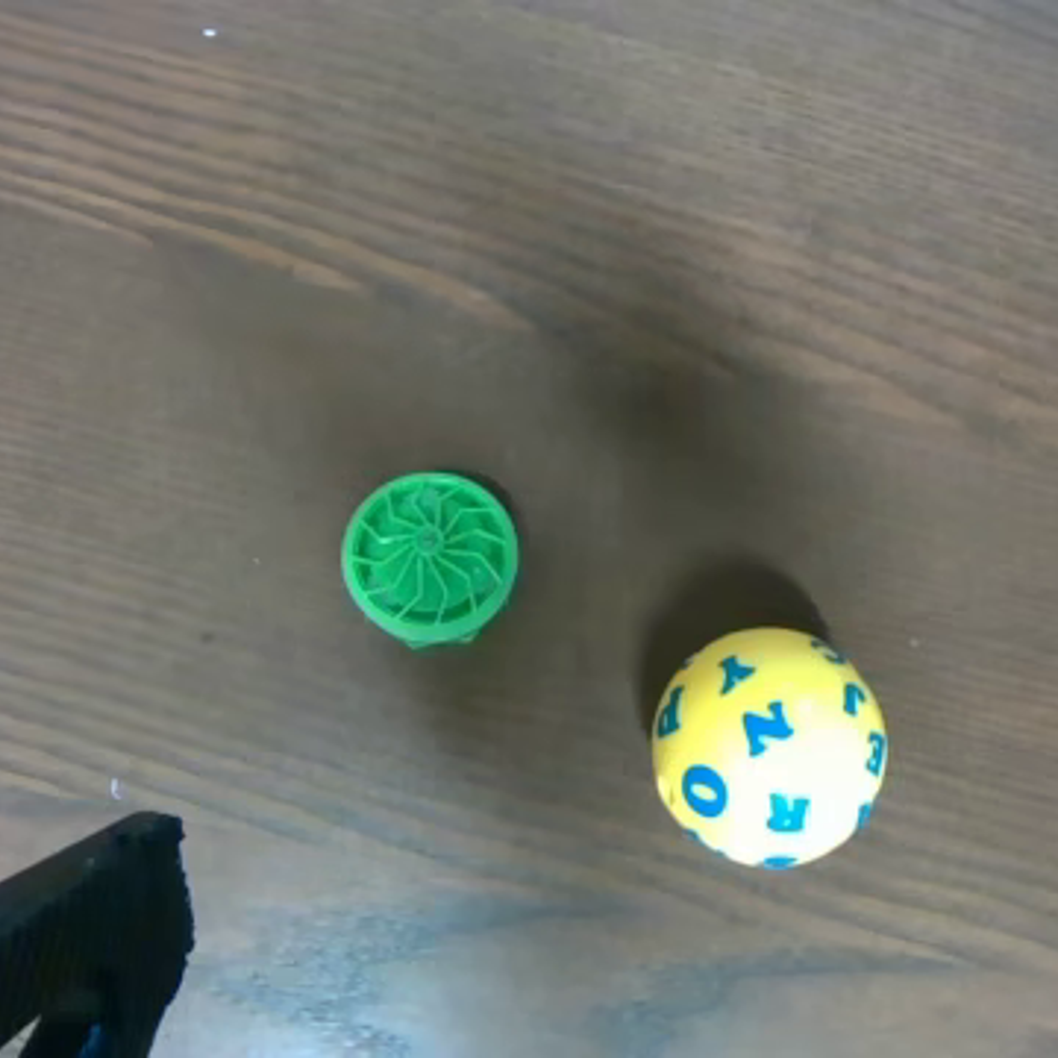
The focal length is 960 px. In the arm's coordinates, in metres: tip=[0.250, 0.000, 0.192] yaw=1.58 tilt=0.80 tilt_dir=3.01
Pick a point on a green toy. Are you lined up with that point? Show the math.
Green toy: pixel (430, 542)
Going straight down, the gripper lands at: (524, 858)
Offset right in the picture ~ -0.033 m
Offset up in the picture ~ 0.088 m
Picture right, in the arm's axes = (cos(yaw), sin(yaw)) = (cos(1.58), sin(1.58)) = (-0.009, 1.000)
Picture up, in the arm's axes = (-sin(yaw), cos(yaw)) = (-1.000, -0.009)
Move = offset right * picture right + offset up * picture up = -0.033 * (-0.009, 1.000) + 0.088 * (-1.000, -0.009) = (-0.088, -0.034) m
Target = tip + move = (0.250, 0.000) + (-0.088, -0.034) = (0.162, -0.034) m
Length of the move = sqrt((-0.088)**2 + (-0.034)**2) = 0.094 m
Lined up (within 0.02 m)? 0.094 >= 0.02, so no
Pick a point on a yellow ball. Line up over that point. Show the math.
Yellow ball: pixel (771, 745)
Going straight down, the gripper lands at: (524, 858)
Offset right in the picture ~ 0.058 m
Offset up in the picture ~ 0.028 m
Picture right, in the arm's axes = (cos(yaw), sin(yaw)) = (cos(1.58), sin(1.58)) = (-0.009, 1.000)
Picture up, in the arm's axes = (-sin(yaw), cos(yaw)) = (-1.000, -0.009)
Move = offset right * picture right + offset up * picture up = 0.058 * (-0.009, 1.000) + 0.028 * (-1.000, -0.009) = (-0.029, 0.058) m
Target = tip + move = (0.250, 0.000) + (-0.029, 0.058) = (0.221, 0.058) m
Length of the move = sqrt((-0.029)**2 + 0.058**2) = 0.065 m
Lined up to begin with (within 0.02 m)? 0.065 >= 0.02, so no
